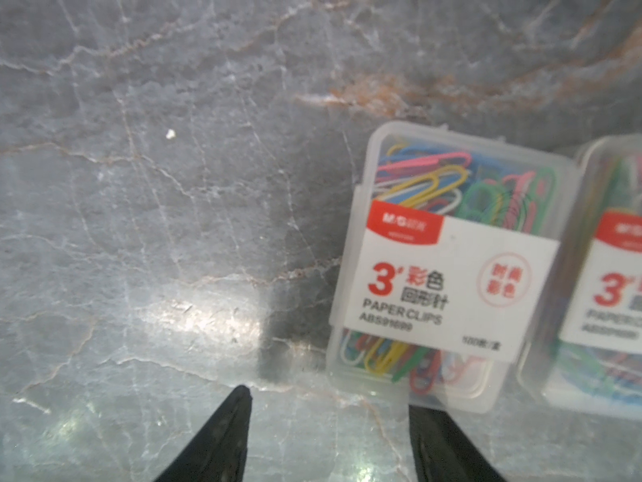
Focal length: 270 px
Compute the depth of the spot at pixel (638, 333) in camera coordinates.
Roughly 6.5 centimeters
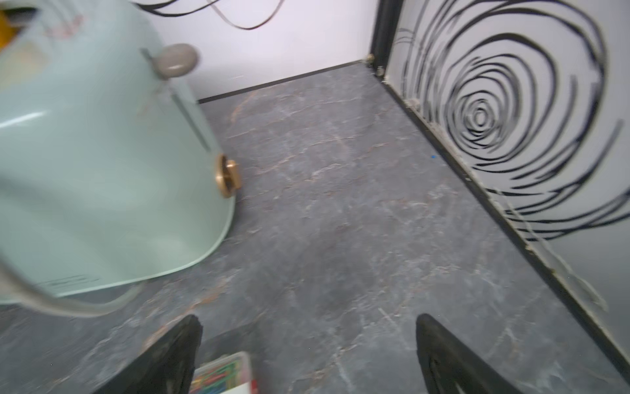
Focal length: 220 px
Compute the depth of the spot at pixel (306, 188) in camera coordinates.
Roughly 25.5 centimeters
